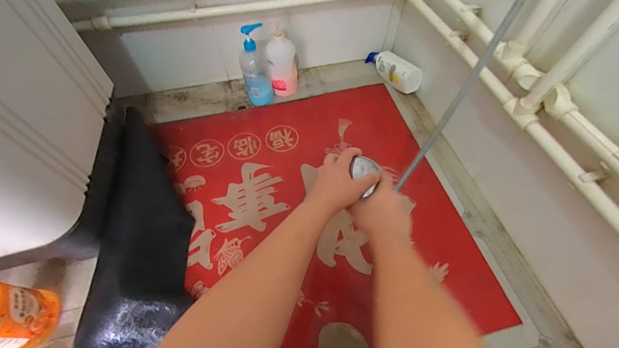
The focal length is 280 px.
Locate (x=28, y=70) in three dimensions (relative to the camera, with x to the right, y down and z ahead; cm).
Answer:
(-50.7, -18.6, 49.7)

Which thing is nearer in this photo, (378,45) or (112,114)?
(112,114)

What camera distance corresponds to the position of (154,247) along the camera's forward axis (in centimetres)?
67.4

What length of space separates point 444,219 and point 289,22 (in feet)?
2.605

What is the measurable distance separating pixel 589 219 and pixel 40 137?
1048 millimetres

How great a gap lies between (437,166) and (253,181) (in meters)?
0.550

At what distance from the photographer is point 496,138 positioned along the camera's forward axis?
0.730m

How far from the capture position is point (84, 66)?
0.638 metres

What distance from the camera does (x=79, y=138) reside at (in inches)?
23.29

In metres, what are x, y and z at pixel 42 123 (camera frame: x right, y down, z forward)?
(-0.477, -0.090, 0.491)

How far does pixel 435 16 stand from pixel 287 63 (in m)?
0.457

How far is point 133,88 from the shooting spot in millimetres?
956

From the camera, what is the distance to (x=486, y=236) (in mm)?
715

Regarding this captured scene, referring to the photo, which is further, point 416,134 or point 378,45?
point 378,45

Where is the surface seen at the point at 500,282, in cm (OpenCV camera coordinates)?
(45.2, 25.7, 65.3)

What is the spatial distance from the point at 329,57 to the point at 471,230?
0.786m

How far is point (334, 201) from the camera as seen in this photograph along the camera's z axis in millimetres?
344

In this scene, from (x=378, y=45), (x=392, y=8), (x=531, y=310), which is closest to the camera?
(x=531, y=310)

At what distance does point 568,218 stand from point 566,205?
1.11 inches

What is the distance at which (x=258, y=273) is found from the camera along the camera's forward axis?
0.225m

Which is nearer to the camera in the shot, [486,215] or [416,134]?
[486,215]

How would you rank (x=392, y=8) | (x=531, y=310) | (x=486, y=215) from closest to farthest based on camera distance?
(x=531, y=310) → (x=486, y=215) → (x=392, y=8)

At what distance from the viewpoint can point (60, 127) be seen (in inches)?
21.30
